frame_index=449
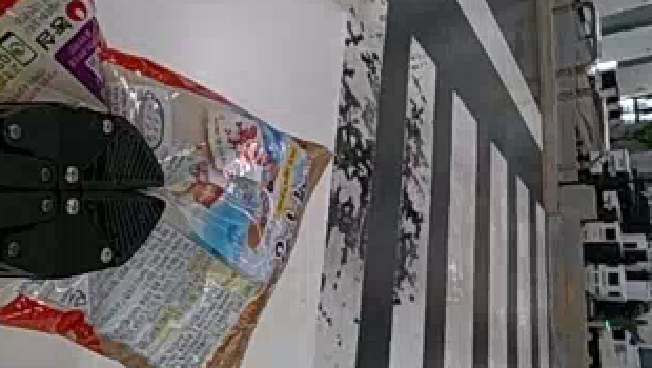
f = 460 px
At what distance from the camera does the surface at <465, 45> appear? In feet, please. 12.3
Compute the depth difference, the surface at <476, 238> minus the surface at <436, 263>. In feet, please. 2.3
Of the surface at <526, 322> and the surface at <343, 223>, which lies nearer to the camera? surface at <343, 223>
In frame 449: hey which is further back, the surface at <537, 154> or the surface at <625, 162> surface at <625, 162>
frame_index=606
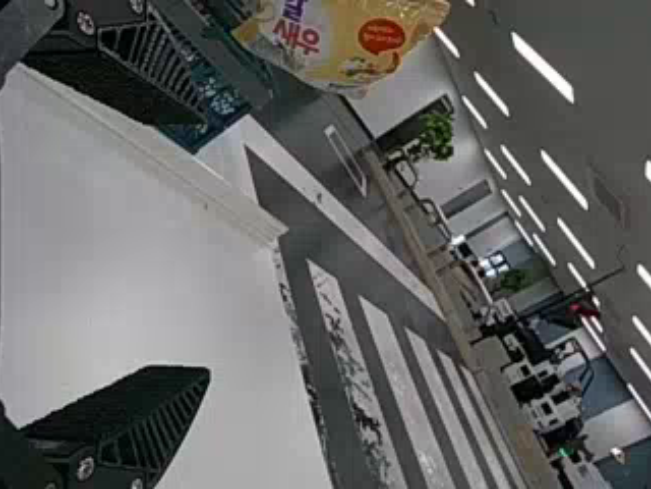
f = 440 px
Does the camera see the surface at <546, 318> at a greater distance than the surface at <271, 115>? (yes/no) Yes.
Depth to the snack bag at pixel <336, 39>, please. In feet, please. 1.3
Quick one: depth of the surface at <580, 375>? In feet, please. 37.0
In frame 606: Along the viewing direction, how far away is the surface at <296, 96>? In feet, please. 19.8
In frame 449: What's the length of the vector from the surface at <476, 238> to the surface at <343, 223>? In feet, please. 6.2
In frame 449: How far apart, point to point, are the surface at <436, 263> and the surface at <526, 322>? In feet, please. 7.8
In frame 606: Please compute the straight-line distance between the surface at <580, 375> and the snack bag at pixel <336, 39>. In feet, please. 44.0
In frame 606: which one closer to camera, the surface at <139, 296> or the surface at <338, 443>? surface at <139, 296>
